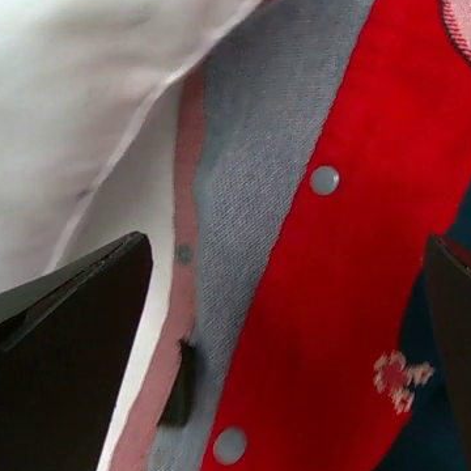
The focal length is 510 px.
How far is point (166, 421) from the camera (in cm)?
24.1
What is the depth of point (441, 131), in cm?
22.9
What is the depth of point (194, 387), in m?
0.24
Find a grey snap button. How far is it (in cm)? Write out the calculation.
Position in the image: (230, 444)
Edges: (230, 428), (230, 465)
Size in pixels = 465 - 428 = 37 px
Actual size ≈ 1.6 cm
Depth = focal length × actual size / size in pixels = 510 × 1.6 / 37 = 22.1 cm
